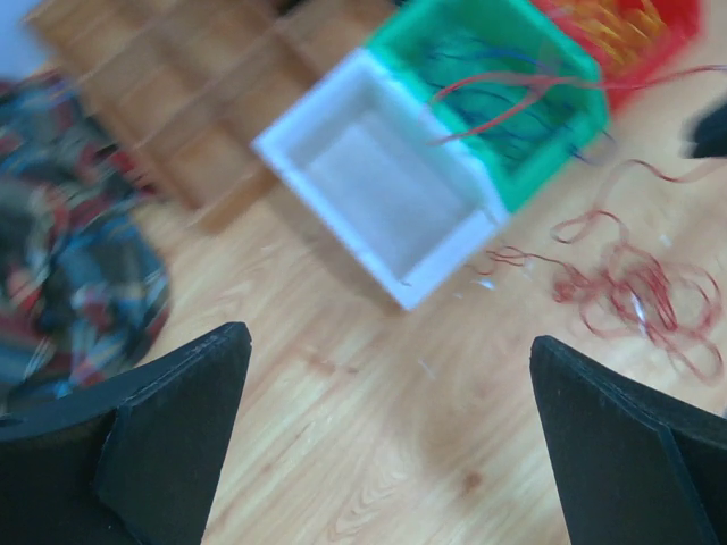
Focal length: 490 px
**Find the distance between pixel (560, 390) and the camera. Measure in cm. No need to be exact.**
~12 cm

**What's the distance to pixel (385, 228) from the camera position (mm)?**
~456 mm

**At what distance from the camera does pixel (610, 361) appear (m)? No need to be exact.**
~0.42 m

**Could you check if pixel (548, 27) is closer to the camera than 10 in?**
no

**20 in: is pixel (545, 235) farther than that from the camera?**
no

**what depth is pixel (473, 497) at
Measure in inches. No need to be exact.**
~16 in

